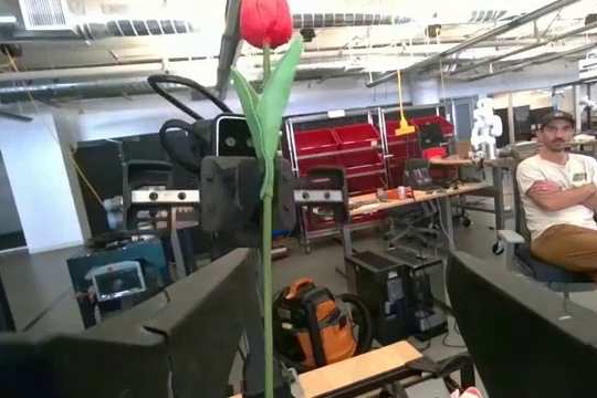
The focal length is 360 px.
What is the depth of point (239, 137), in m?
0.32
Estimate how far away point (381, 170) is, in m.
4.52
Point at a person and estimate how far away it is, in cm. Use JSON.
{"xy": [572, 221], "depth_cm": 188.6}
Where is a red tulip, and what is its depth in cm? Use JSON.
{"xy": [266, 22], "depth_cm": 22.8}
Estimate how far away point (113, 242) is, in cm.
239.7
